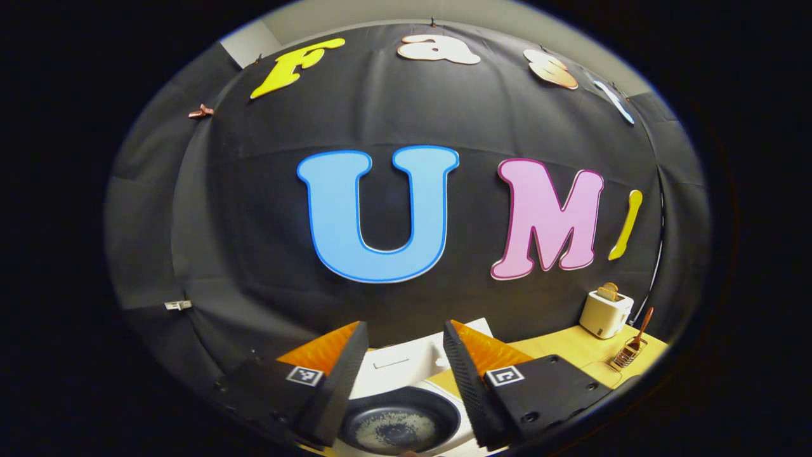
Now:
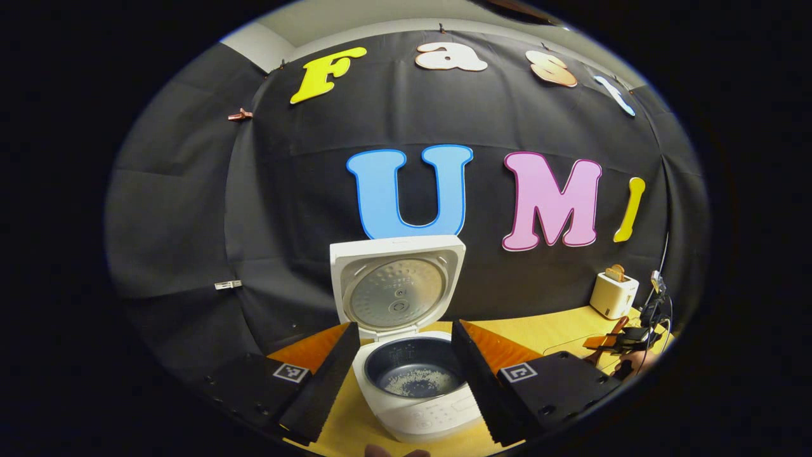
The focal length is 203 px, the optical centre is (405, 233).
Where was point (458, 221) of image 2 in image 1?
[438, 245]
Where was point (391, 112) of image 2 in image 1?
[359, 104]
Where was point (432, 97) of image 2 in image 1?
[411, 89]
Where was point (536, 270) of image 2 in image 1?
[527, 297]
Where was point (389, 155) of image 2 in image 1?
[350, 158]
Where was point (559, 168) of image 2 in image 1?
[560, 180]
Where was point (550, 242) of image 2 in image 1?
[546, 267]
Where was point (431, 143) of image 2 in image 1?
[405, 144]
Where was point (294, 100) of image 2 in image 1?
[254, 94]
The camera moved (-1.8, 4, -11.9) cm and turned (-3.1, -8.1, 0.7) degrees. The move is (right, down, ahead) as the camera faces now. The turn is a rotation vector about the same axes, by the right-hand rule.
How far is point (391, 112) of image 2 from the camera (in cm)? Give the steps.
Match in image 1: (359, 104)
Lens distortion: too large to triangulate
Estimated depth ~ 47.4 cm
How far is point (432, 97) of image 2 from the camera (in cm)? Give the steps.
Match in image 1: (411, 89)
Lens distortion: too large to triangulate
Estimated depth ~ 44.8 cm
